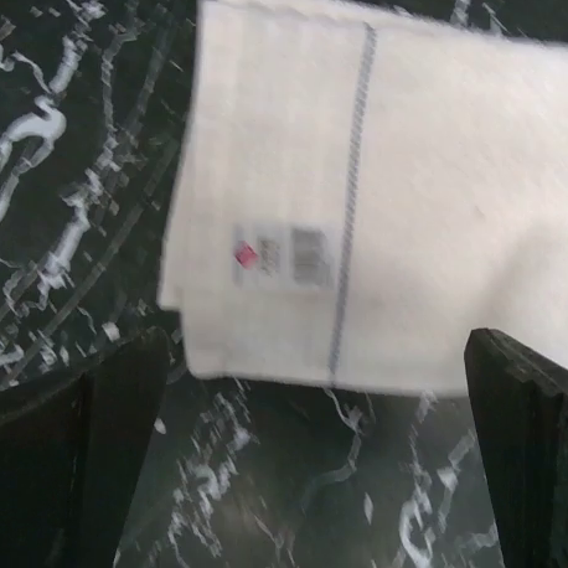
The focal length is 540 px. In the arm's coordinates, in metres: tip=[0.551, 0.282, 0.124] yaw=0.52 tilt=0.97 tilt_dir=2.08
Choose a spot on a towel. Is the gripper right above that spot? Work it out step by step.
Towel: pixel (448, 180)
Spot straight below the gripper: (318, 333)
Error right in the image ≈ 0.058 m
Error up in the image ≈ 0.068 m
Image right, in the arm's axes = (cos(yaw), sin(yaw)) = (cos(0.52), sin(0.52)) = (0.868, 0.497)
Image up, in the arm's axes = (-sin(yaw), cos(yaw)) = (-0.497, 0.868)
Move = error right * image right + error up * image up = 0.058 * (0.868, 0.497) + 0.068 * (-0.497, 0.868) = (0.017, 0.088) m
Target = tip + move = (0.551, 0.282) + (0.017, 0.088) = (0.568, 0.370) m
Distance to move = sqrt(0.017^2 + 0.088^2) = 0.090 m
Lined up (within 0.02 m)? 0.090 >= 0.02, so no
